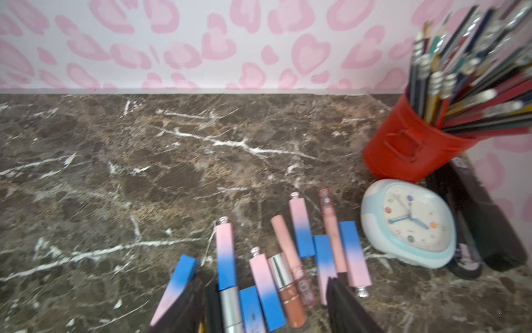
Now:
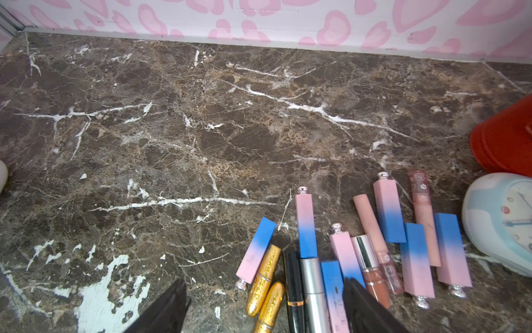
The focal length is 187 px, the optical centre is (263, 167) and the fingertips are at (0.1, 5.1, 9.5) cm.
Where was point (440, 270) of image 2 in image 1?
[348, 275]
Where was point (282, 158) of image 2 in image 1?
[207, 192]
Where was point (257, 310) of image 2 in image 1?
out of view
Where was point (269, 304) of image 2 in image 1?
out of view
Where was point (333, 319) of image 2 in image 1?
out of view
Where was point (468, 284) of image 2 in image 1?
[369, 284]
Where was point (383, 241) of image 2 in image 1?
[297, 257]
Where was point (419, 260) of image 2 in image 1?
[327, 269]
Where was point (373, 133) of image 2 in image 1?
[287, 159]
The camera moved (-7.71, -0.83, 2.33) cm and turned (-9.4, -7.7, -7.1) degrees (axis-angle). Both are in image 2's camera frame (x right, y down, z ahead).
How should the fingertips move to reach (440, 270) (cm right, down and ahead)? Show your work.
Same point in image 1: (348, 275)
Lens distortion: small
Corrected for the turn = (348, 275) rotated by (9.4, 7.7, 7.1) degrees = (359, 254)
Parallax in x = 359 - 440 = -81 px
Pixels from centre = 359 - 263 = 96 px
Depth = (focal length × move right - pixels from centre × move ahead) / parallax = (187 × (-7.71) - 96 × 2.33) / (-81) = (-1441.77 - 223.68) / (-81) = -1665.45 / (-81) = 20.6 cm
Right of the camera ≈ 19.6 cm
Down from the camera ≈ 10.8 cm
From the fingertips = (right, down, depth) - fingertips = (19.6, 10.8, 20.6) - (0.1, 5.1, 9.5) = (19.5, 5.7, 11.1) cm
Is that point where the fingertips would close? no
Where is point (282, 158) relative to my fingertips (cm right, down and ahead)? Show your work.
Same point in image 1: (207, 192)
Lens distortion: small
Corrected for the turn = (207, 192) rotated by (9.4, 7.7, 7.1) degrees = (233, 156)
Parallax in x = 233 - 282 = -49 px
Pixels from centre = 233 - 263 = -30 px
Depth = (focal length × move right - pixels from centre × move ahead) / parallax = (187 × (-7.71) - (-30) × 2.33) / (-49) = (-1441.77 - (-69.9)) / (-49) = -1371.87 / (-49) = 28.0 cm
Right of the camera ≈ 2.8 cm
Down from the camera ≈ -1.1 cm
From the fingertips = (right, down, depth) - fingertips = (2.8, -1.1, 28.0) - (0.1, 5.1, 9.5) = (2.7, -6.2, 18.5) cm
Is that point where the fingertips would close? no
